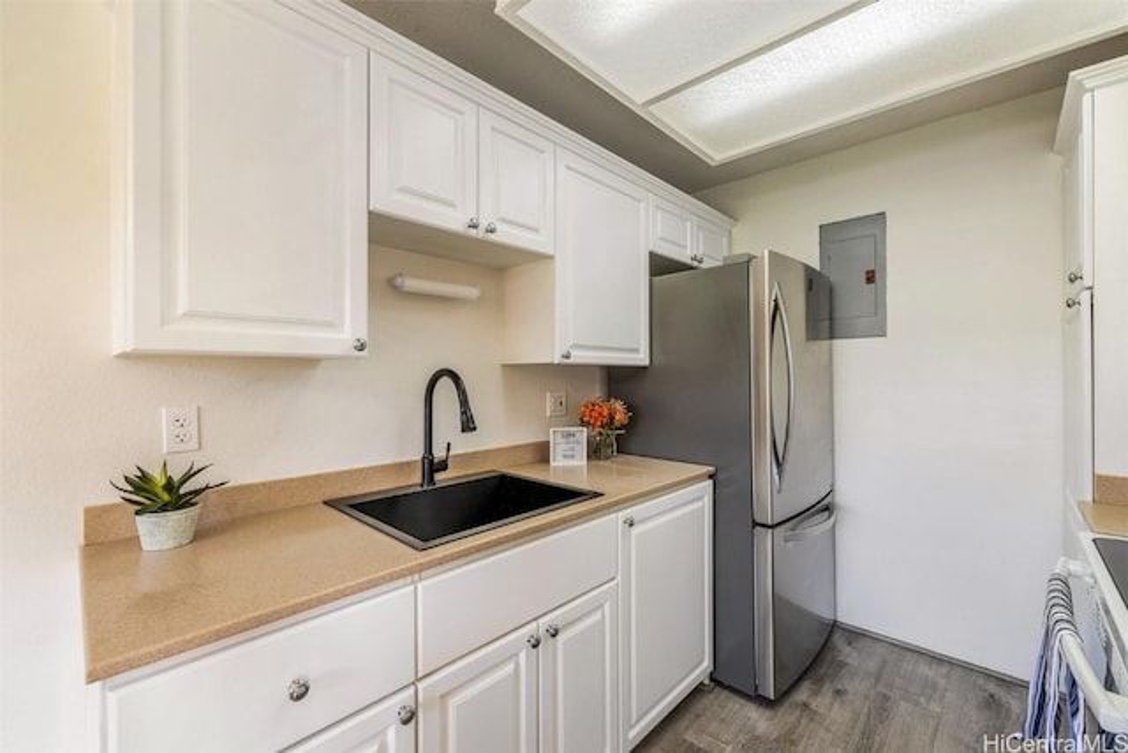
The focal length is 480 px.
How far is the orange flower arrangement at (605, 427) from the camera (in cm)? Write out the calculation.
Edge pixels: (604, 396), (604, 459)
Physical size ≈ 28.2 cm
Size in the image = 459 − 396 = 63 px
Distance = focal length × physical size / size in the image = 480 × 28.2 / 63 = 214.9 cm
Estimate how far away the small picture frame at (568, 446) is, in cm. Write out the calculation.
Edge pixels: (568, 426), (568, 466)
Physical size ≈ 17.5 cm
Size in the image = 466 − 426 = 40 px
Distance = focal length × physical size / size in the image = 480 × 17.5 / 40 = 210.0 cm
